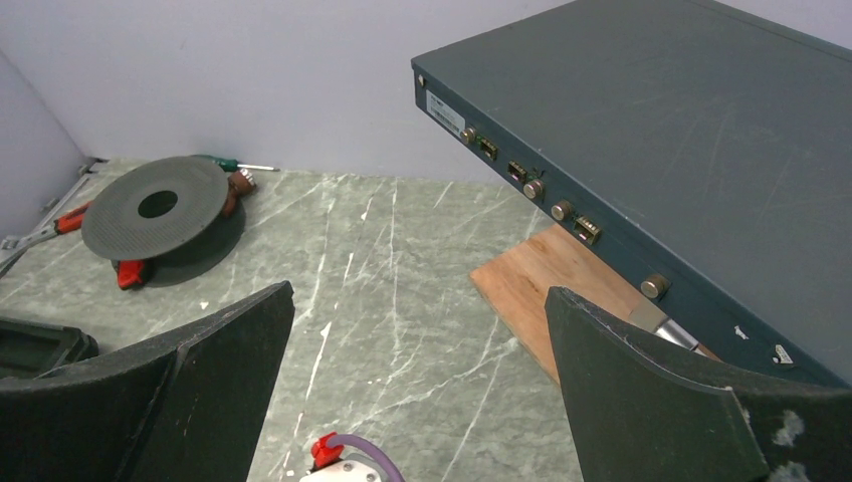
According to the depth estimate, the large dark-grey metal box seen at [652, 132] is 279 millimeters from the camera.
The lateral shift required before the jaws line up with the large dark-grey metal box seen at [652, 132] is 146 millimeters to the right.
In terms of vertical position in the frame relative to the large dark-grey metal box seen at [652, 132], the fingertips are further down.
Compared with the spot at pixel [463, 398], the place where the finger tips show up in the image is higher.
